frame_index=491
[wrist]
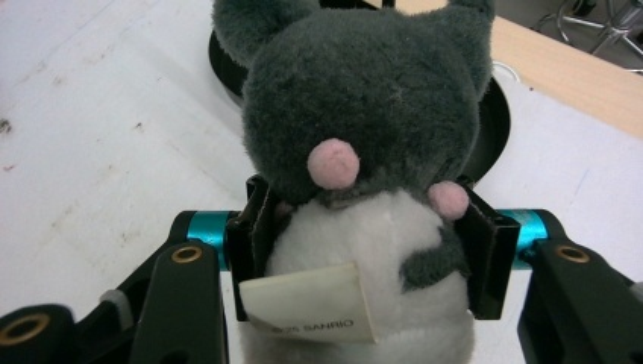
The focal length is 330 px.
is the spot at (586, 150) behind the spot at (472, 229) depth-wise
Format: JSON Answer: {"result": true}
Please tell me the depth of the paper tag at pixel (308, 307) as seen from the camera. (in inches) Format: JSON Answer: {"result_in": 2.5}
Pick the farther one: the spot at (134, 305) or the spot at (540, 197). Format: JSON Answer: {"result": "spot at (540, 197)"}
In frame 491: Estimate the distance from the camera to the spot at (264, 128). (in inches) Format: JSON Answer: {"result_in": 2.8}
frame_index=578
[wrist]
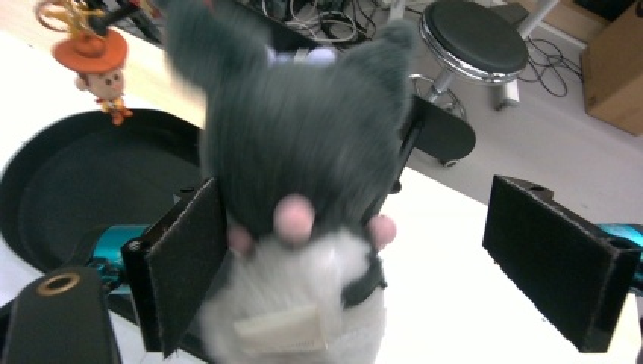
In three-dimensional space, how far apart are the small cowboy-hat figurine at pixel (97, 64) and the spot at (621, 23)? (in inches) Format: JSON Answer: {"result_in": 90.9}
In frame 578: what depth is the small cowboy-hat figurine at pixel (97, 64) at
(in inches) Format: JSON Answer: {"result_in": 8.0}
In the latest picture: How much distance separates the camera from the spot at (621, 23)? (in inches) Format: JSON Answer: {"result_in": 64.9}
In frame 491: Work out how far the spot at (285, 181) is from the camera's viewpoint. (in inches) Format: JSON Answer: {"result_in": 3.0}
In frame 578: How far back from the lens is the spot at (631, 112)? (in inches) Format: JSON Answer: {"result_in": 58.5}
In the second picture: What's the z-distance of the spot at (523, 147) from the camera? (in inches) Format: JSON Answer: {"result_in": 52.3}
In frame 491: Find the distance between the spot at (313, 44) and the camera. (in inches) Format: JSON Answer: {"result_in": 2.7}
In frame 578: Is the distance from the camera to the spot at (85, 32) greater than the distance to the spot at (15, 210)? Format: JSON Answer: {"result": false}
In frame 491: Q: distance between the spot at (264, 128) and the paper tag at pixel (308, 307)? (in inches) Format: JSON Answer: {"result_in": 1.5}
